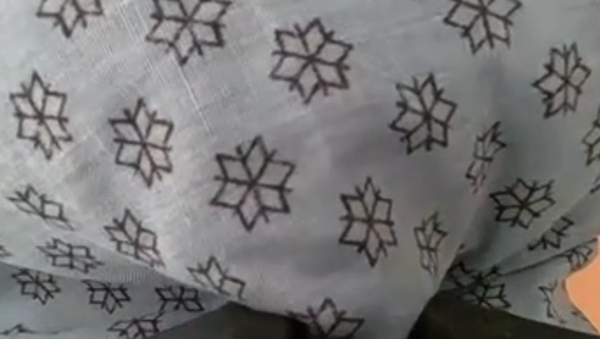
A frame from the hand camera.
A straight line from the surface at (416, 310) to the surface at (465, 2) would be 4 cm long.
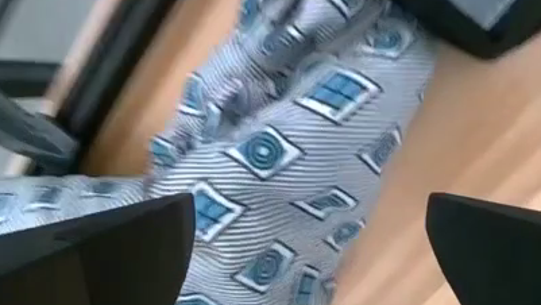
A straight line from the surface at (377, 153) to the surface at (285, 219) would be 4 cm long.
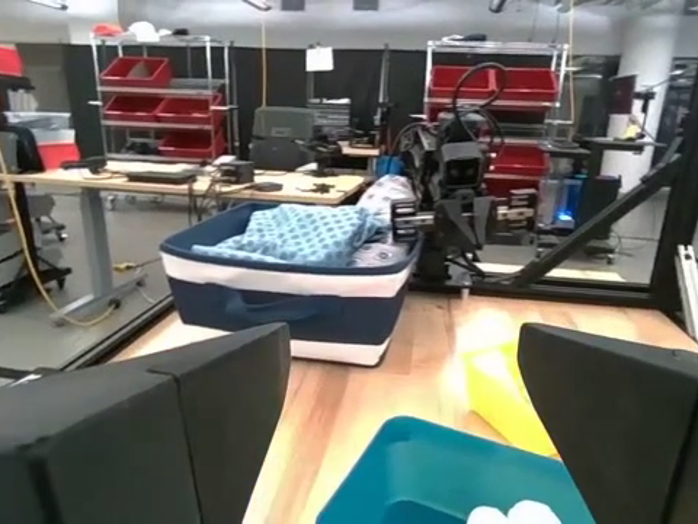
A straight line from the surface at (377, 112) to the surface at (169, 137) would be 196 cm long.
